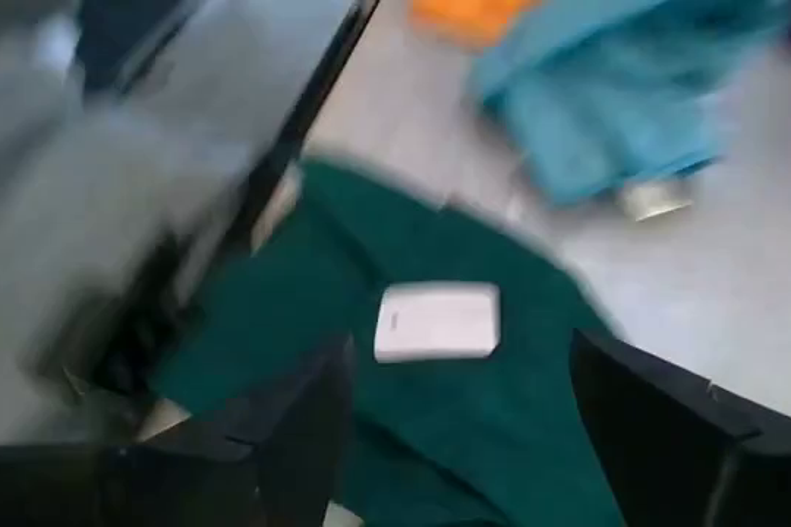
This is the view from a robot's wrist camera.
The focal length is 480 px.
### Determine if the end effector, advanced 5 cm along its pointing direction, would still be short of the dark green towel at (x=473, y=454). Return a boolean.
false

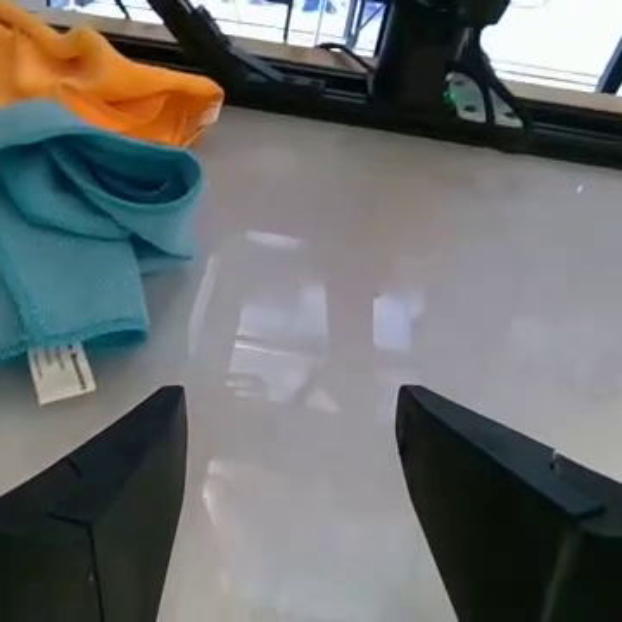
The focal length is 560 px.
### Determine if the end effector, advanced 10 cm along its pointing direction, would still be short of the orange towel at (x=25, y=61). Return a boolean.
true

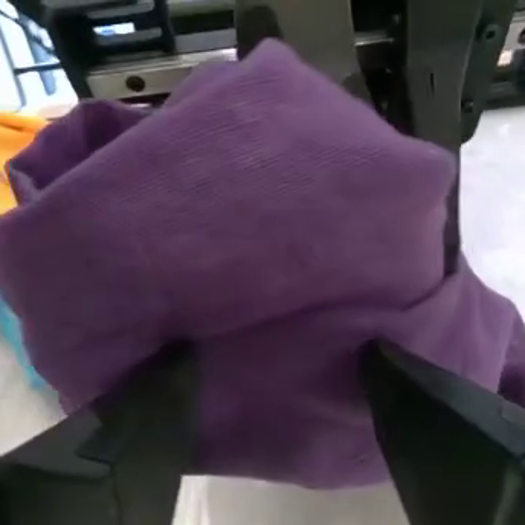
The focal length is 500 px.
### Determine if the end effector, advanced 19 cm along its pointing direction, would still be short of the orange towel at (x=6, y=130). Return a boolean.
true

